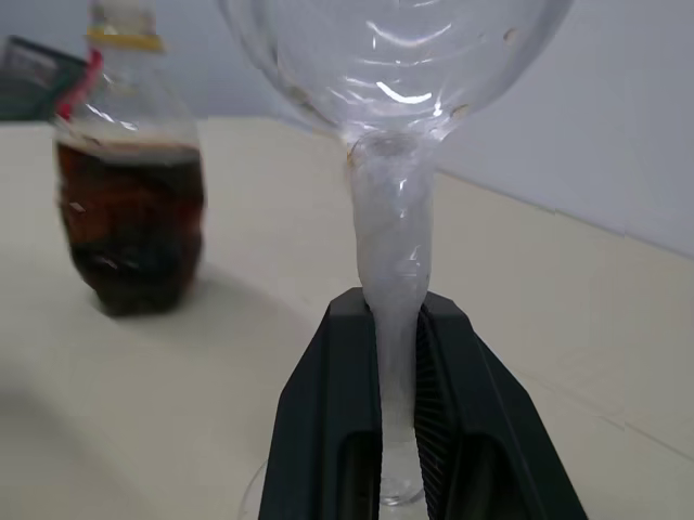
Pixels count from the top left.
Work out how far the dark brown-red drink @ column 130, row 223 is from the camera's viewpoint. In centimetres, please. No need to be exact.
~23 centimetres
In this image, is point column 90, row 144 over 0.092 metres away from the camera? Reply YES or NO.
YES
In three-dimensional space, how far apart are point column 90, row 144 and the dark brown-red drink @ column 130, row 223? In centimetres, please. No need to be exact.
~4 centimetres
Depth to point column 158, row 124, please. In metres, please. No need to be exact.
~0.23 metres
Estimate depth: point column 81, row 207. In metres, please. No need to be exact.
~0.22 metres
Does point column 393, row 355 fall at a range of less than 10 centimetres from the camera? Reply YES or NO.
YES
